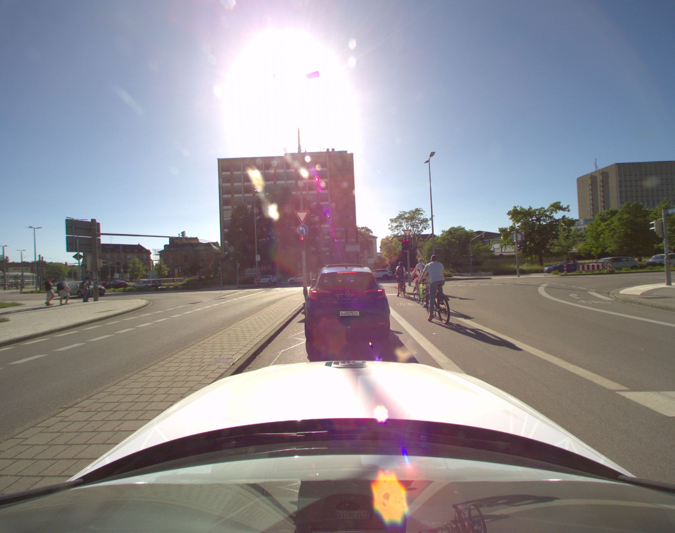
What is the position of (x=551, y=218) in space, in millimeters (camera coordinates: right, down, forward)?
(38184, -8422, 46041)

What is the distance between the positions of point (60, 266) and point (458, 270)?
83.9m

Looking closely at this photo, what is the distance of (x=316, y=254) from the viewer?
65.1 m

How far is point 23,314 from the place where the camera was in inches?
507

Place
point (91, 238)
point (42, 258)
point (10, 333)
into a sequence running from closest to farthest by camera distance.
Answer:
point (10, 333)
point (91, 238)
point (42, 258)

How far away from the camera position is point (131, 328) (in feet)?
24.7

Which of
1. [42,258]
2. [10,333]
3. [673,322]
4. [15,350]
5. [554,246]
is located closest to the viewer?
[15,350]

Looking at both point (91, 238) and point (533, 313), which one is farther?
point (91, 238)

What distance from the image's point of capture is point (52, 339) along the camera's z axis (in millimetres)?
6672

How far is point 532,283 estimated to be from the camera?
51.3 ft

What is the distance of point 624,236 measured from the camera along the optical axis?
151 feet

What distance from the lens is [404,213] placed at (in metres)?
66.0

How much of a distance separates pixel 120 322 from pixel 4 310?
48.8 ft

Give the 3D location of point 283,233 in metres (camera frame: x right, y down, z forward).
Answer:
(-11.82, -6.30, 51.08)

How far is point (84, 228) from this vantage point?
19048 mm

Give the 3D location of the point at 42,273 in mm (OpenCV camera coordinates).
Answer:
(-63567, 1852, 53637)

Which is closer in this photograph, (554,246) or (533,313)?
(533,313)

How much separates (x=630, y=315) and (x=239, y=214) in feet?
176

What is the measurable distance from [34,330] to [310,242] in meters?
47.5

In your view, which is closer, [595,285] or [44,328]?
[44,328]

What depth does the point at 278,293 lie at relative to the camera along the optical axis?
16157 millimetres

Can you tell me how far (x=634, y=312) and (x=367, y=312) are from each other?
844cm

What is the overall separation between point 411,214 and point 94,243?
212ft
